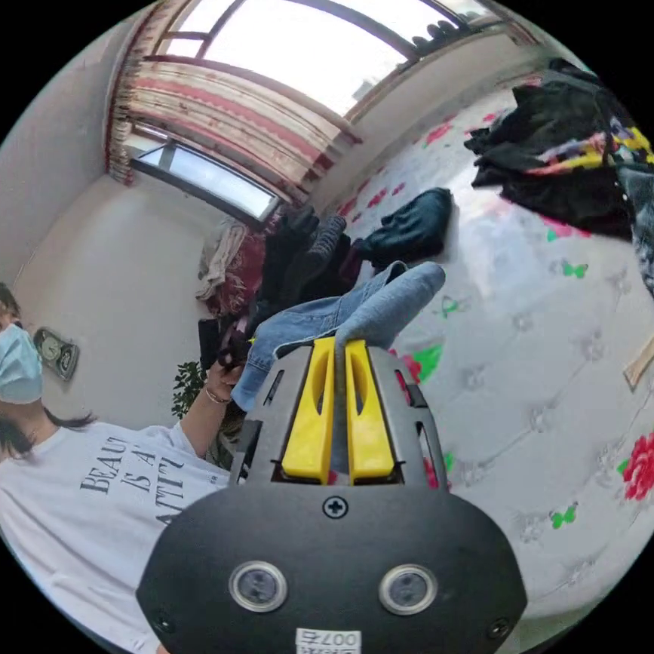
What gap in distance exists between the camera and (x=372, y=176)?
1.323m

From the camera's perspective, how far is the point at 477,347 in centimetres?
31.0

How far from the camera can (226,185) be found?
5.688 feet

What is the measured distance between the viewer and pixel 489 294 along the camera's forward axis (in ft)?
1.081

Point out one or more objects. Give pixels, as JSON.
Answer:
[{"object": "wall clock", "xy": [57, 354]}]

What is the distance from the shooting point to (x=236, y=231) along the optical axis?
1.663 meters

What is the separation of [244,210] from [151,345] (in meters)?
1.400

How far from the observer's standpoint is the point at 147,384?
128.1cm

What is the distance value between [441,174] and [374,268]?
48.5 centimetres

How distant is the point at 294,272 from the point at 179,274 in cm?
162.9

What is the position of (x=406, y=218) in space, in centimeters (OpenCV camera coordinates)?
(23.8, -33.3, 57.8)

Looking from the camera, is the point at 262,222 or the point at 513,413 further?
the point at 262,222

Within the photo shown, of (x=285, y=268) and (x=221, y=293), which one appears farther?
(x=221, y=293)

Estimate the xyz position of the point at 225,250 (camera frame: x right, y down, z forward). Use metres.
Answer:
(-0.827, -0.631, 1.572)

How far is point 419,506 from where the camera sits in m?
0.039

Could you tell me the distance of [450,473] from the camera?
0.777ft

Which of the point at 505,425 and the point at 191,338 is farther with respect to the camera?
the point at 191,338

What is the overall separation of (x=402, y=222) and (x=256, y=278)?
1.292 m
